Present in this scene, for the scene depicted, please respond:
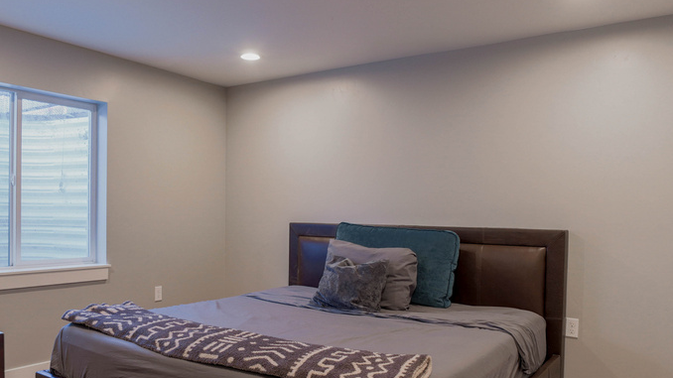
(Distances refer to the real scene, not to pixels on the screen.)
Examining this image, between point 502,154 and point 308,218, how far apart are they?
1628mm

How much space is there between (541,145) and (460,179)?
552 millimetres

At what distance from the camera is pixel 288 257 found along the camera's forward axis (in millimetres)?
4497

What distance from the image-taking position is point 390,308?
3.19 metres

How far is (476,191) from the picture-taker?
12.1 feet

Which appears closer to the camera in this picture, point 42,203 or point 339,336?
point 339,336

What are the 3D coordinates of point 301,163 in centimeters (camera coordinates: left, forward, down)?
(31, 448, -22)

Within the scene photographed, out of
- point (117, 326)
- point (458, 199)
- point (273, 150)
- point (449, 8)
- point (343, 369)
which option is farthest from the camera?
point (273, 150)

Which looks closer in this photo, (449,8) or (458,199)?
(449,8)

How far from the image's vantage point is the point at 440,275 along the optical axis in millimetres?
3383

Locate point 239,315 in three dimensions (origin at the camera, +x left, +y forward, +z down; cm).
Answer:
(53, 282, 70)

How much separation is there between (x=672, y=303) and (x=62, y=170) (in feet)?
13.3

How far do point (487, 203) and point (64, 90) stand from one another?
9.96 feet

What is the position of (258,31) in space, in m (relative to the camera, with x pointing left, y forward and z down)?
(0.51, 3.42, -1.01)

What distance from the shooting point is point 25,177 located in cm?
352

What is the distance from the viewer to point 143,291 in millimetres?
4103

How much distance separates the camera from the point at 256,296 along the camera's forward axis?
3.53m

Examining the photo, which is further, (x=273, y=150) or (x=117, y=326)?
(x=273, y=150)

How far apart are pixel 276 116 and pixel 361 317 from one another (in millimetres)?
2289

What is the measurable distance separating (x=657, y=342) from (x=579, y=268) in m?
0.57

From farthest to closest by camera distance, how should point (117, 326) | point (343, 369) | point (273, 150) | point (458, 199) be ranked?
point (273, 150) → point (458, 199) → point (117, 326) → point (343, 369)

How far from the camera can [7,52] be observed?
10.8ft

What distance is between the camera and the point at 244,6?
3012 millimetres
